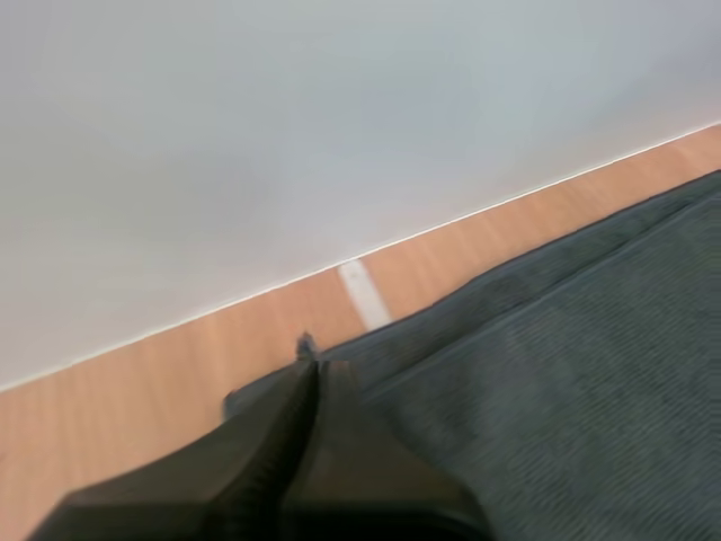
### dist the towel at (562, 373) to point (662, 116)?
14.2cm.

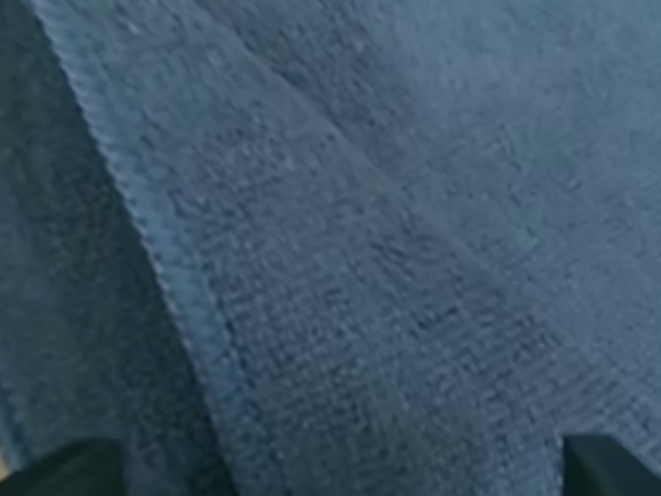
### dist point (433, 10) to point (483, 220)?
4.6cm.

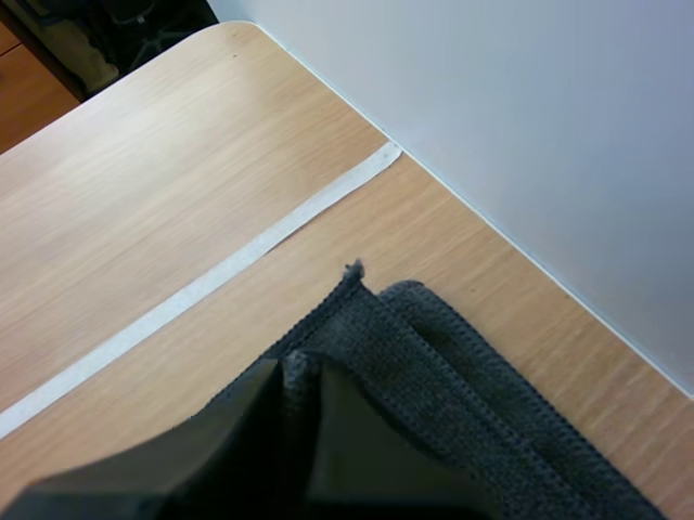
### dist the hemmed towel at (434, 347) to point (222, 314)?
9.0cm.

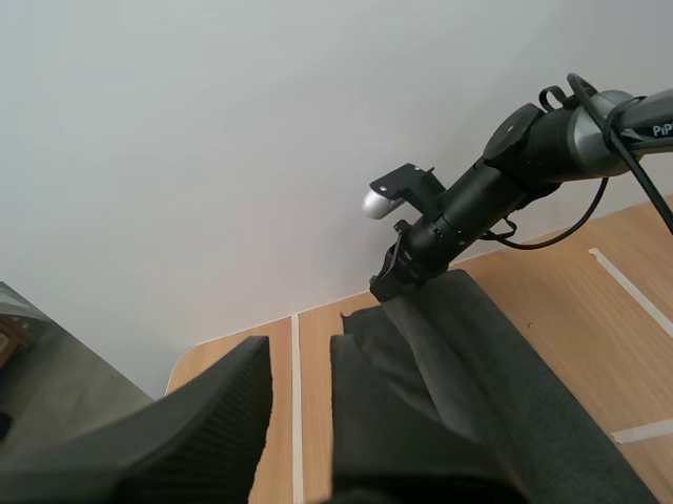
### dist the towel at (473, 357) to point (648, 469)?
18.0cm.

